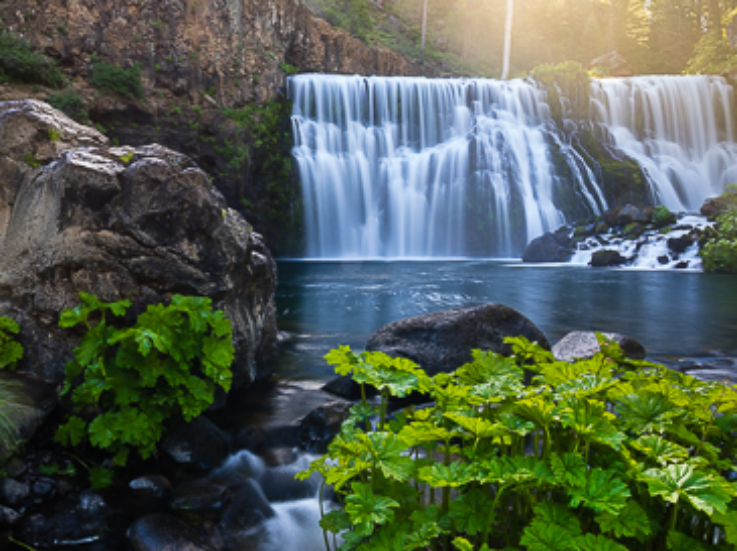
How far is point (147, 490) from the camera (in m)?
4.020
